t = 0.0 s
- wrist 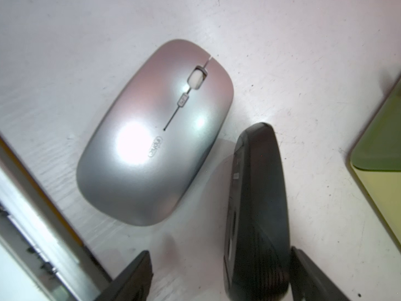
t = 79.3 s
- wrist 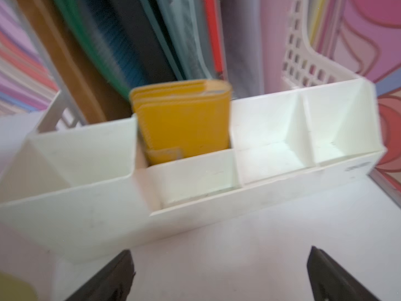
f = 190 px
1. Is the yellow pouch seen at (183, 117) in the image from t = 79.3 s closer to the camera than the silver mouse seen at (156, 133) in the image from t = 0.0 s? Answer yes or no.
no
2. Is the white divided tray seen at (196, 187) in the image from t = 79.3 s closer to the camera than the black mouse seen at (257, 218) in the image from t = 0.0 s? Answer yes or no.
no
